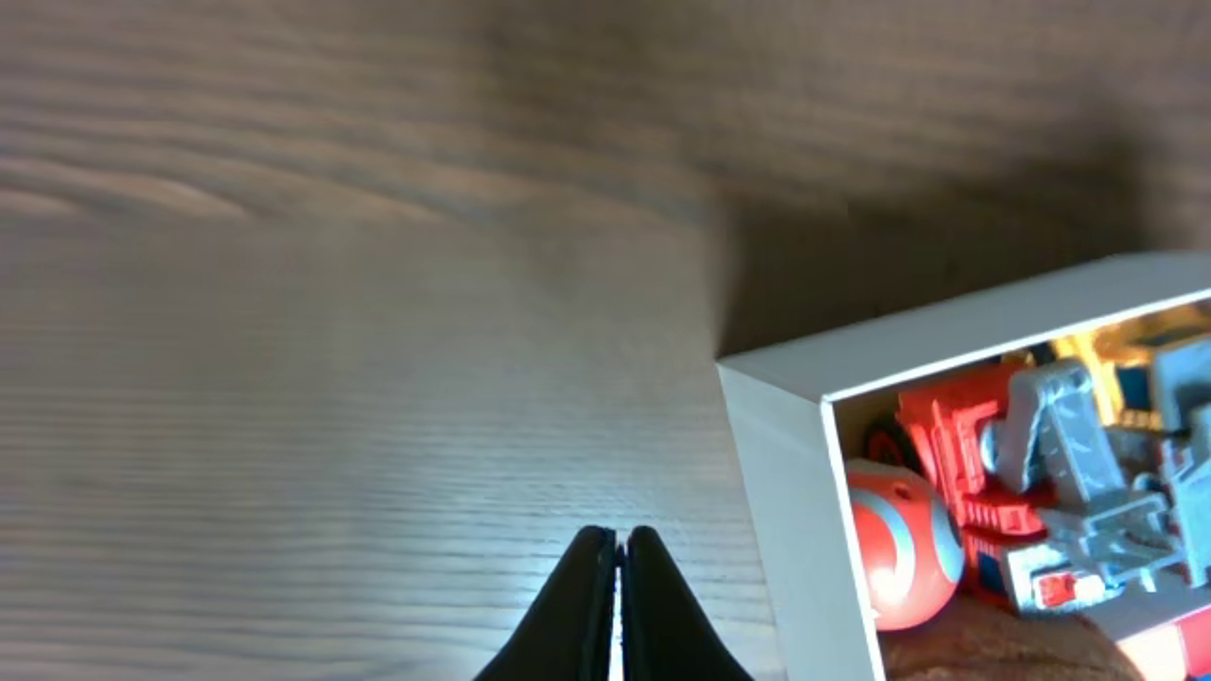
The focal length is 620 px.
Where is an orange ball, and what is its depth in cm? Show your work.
Pixel: (901, 519)
Endpoints: (894, 467), (925, 621)
Apparent size = sqrt((925 - 894)**2 + (621 - 467)**2) = 157 px
Actual size ~ 5.0 cm
Distance = focal length * actual size / apparent size = 620 * 5.0 / 157 = 19.7 cm
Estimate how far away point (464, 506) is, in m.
0.250
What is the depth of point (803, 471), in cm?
18.8
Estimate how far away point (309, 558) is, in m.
0.245
